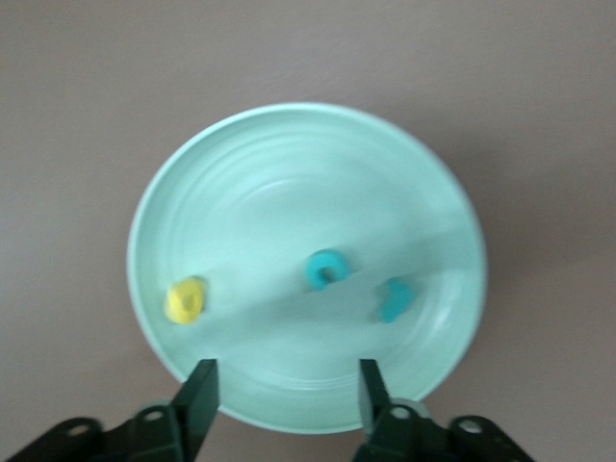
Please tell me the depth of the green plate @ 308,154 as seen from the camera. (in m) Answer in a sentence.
The green plate @ 308,154 has a depth from the camera of 0.201 meters.
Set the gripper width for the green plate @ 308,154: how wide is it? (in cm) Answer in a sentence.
The width across the green plate @ 308,154 works out to 19.5 centimeters.
